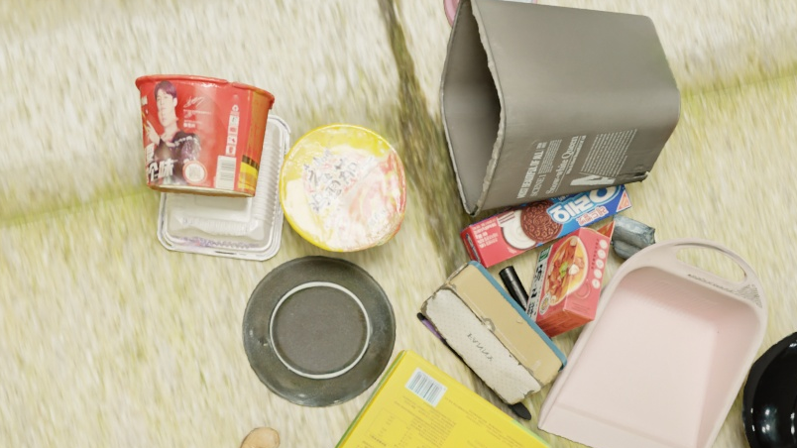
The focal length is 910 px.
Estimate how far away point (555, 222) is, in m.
1.084
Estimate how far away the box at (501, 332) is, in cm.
106.6
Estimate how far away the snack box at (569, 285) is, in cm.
107.1
